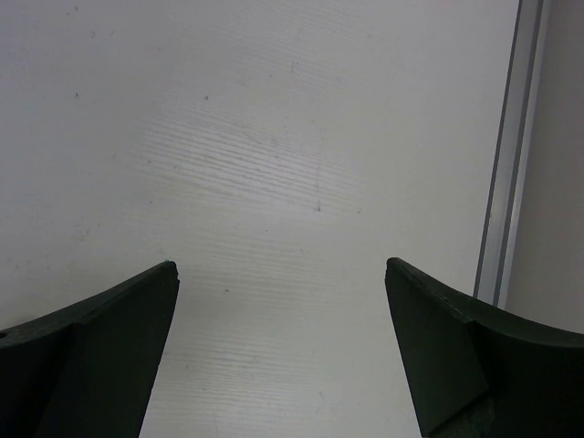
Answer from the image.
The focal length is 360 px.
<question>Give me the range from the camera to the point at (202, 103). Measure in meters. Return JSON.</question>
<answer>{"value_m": 0.269}</answer>
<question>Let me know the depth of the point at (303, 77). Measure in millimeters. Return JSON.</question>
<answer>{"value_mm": 294}</answer>
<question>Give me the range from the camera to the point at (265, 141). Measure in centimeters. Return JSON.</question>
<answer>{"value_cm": 28.5}</answer>
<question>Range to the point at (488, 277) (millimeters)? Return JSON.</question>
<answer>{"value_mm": 364}</answer>
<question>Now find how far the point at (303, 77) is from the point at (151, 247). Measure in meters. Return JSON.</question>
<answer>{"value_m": 0.180}</answer>
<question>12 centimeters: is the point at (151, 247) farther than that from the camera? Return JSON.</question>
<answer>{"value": true}</answer>
